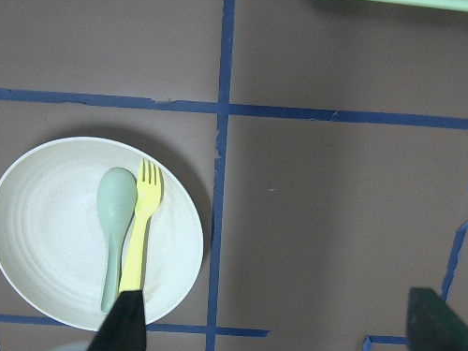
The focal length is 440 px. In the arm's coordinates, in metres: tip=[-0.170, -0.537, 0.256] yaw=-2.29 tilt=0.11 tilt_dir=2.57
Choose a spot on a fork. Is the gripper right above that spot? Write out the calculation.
Fork: at (149, 182)
Spot straight below the gripper: (257, 149)
Error right in the image ~ -0.100 m
Error up in the image ~ -0.028 m
Image right, in the arm's axes = (cos(yaw), sin(yaw)) = (cos(-2.29), sin(-2.29)) = (-0.659, -0.752)
Image up, in the arm's axes = (-sin(yaw), cos(yaw)) = (0.752, -0.659)
Move = error right * image right + error up * image up = -0.100 * (-0.659, -0.752) + (-0.028) * (0.752, -0.659) = (0.045, 0.094) m
Target = tip + move = (-0.170, -0.537) + (0.045, 0.094) = (-0.125, -0.443) m
Distance to move = sqrt(0.045**2 + 0.094**2) = 0.104 m
Lined up (within 0.02 m)? 0.104 >= 0.02, so no
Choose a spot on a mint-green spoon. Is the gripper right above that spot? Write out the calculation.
Mint-green spoon: at (116, 195)
Spot straight below the gripper: (257, 149)
Error right in the image ~ -0.129 m
Error up in the image ~ -0.037 m
Image right, in the arm's axes = (cos(yaw), sin(yaw)) = (cos(-2.29), sin(-2.29)) = (-0.659, -0.752)
Image up, in the arm's axes = (-sin(yaw), cos(yaw)) = (0.752, -0.659)
Move = error right * image right + error up * image up = -0.129 * (-0.659, -0.752) + (-0.037) * (0.752, -0.659) = (0.057, 0.121) m
Target = tip + move = (-0.170, -0.537) + (0.057, 0.121) = (-0.113, -0.416) m
Distance to move = sqrt(0.057**2 + 0.121**2) = 0.134 m
Lined up (within 0.02 m)? 0.134 >= 0.02, so no
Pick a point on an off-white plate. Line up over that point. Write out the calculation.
Off-white plate: at (47, 244)
Spot straight below the gripper: (257, 149)
Error right in the image ~ -0.207 m
Error up in the image ~ -0.093 m
Image right, in the arm's axes = (cos(yaw), sin(yaw)) = (cos(-2.29), sin(-2.29)) = (-0.659, -0.752)
Image up, in the arm's axes = (-sin(yaw), cos(yaw)) = (0.752, -0.659)
Move = error right * image right + error up * image up = -0.207 * (-0.659, -0.752) + (-0.093) * (0.752, -0.659) = (0.066, 0.217) m
Target = tip + move = (-0.170, -0.537) + (0.066, 0.217) = (-0.104, -0.320) m
Distance to move = sqrt(0.066**2 + 0.217**2) = 0.227 m
Lined up before moving (within 0.02 m)? 0.227 >= 0.02, so no
